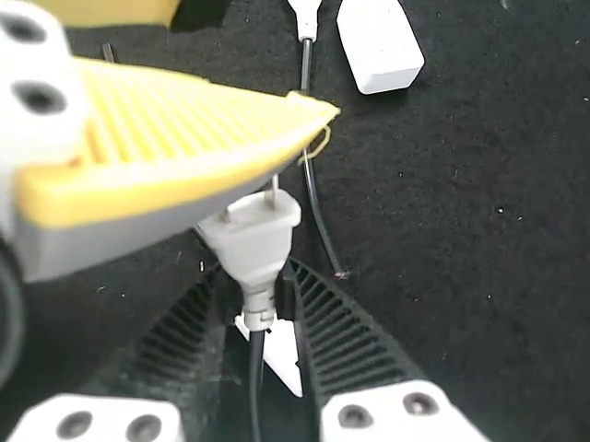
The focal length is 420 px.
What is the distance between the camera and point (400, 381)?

8.4 cm

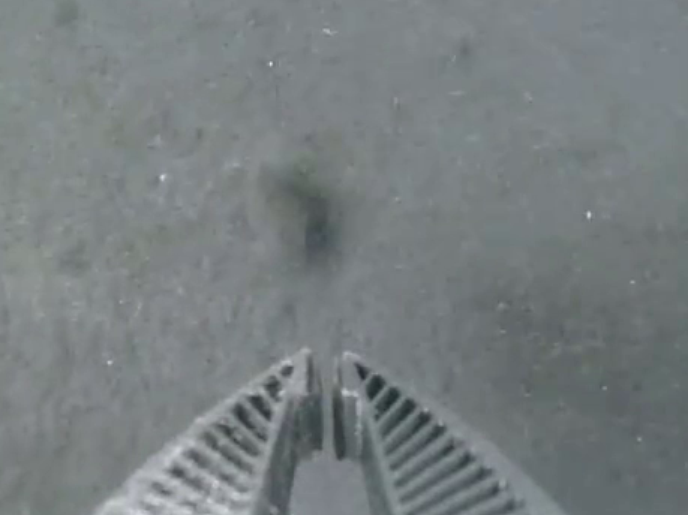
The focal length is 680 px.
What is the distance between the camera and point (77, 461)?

18.7 cm

